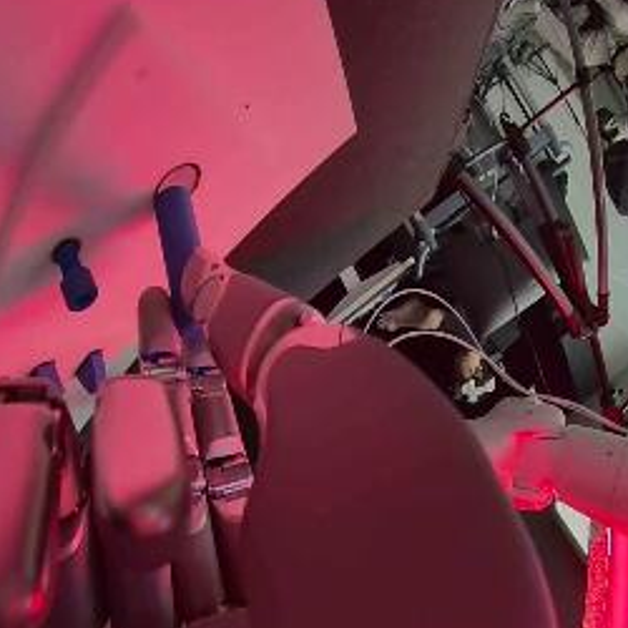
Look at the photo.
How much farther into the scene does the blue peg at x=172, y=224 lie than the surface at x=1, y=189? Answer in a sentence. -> It's 4.9cm farther away.
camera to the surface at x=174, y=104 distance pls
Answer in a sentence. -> Its depth is about 10.3cm.
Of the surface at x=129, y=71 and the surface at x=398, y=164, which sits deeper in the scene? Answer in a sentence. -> The surface at x=398, y=164 is further away.
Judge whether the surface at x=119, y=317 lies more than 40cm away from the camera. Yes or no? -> No
